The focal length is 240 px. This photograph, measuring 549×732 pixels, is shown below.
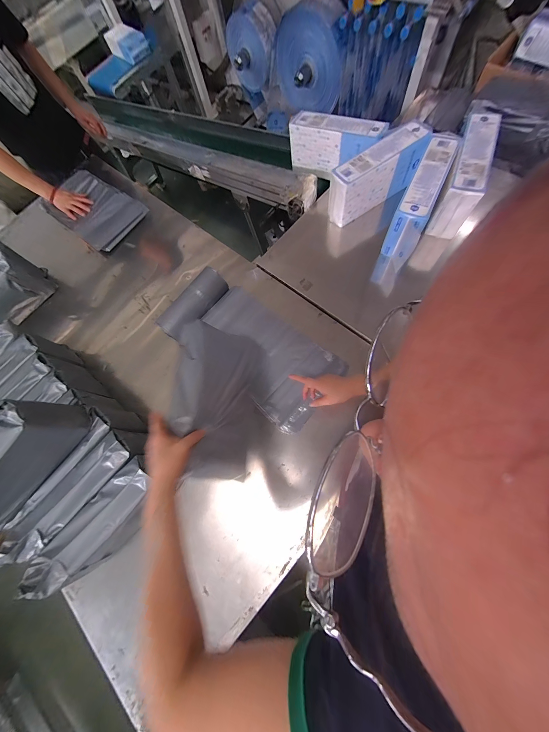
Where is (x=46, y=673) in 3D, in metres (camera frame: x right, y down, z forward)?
(-1.163, 1.569, 1.229)

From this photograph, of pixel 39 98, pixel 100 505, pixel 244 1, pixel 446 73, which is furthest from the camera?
pixel 446 73

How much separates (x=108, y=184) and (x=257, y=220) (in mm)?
678

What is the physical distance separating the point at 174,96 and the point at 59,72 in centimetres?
77.8

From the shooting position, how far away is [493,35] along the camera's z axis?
3.046 ft

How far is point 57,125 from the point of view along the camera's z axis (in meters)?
0.983

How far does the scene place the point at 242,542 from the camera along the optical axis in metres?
0.648

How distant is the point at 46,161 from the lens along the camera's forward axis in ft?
3.308

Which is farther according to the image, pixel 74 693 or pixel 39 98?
pixel 74 693

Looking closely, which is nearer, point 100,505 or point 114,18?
point 100,505

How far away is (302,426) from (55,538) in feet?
2.061

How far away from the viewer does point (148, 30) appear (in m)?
1.235

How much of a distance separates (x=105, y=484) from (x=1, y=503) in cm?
20.4

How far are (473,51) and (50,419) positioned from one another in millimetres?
1997

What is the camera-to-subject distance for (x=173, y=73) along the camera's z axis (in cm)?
148.9

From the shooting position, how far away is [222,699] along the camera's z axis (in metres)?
0.234

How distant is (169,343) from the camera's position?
0.861m

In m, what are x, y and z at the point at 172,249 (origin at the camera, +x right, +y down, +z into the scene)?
(-0.426, -0.490, 1.008)

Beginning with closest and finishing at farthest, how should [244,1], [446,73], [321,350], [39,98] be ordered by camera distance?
[321,350]
[39,98]
[244,1]
[446,73]

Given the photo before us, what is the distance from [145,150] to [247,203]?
0.664m

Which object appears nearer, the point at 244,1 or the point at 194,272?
the point at 194,272

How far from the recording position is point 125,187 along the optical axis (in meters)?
1.005

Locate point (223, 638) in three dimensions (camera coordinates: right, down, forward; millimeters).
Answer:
(-120, 635, 561)
